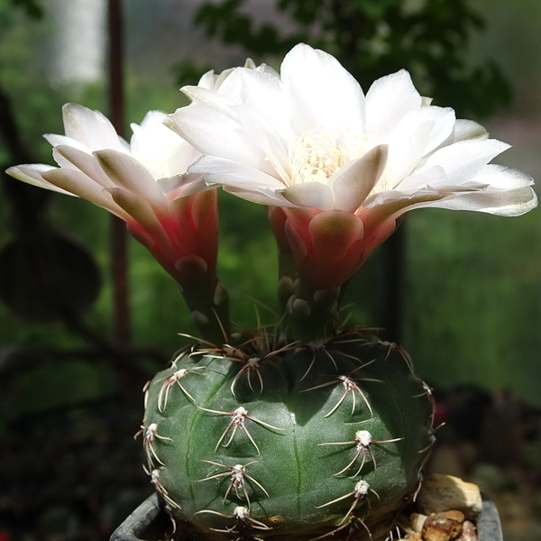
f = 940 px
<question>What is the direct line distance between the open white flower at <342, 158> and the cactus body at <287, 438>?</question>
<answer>roughly 2.0 inches</answer>
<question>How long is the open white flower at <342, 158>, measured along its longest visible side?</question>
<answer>Probably 2.5 inches.</answer>
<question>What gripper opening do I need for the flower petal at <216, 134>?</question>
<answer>Close to 0.3 inches.</answer>
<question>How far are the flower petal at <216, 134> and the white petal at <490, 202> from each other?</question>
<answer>~1.9 inches</answer>
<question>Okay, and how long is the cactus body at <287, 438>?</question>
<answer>Looks like 2.0 inches.</answer>
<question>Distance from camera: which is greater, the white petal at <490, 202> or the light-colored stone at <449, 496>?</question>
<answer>The light-colored stone sits farther back.</answer>
